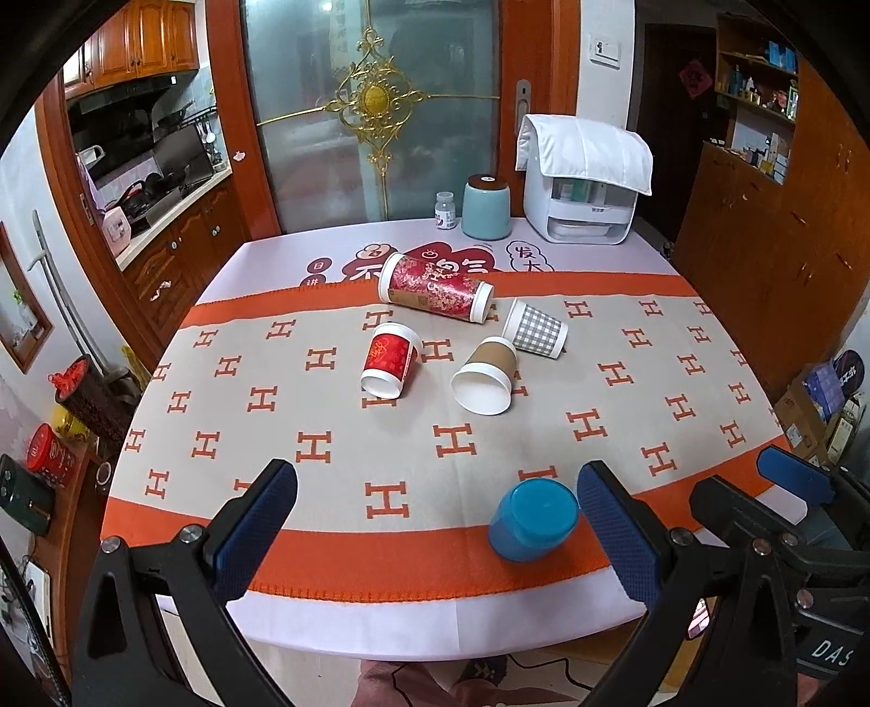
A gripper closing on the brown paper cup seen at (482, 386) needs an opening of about 6.5 cm.
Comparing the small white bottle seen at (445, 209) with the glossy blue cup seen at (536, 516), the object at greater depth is the small white bottle.
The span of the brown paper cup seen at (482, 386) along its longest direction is 10.1 cm.
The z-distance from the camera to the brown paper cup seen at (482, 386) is 40.9 cm.
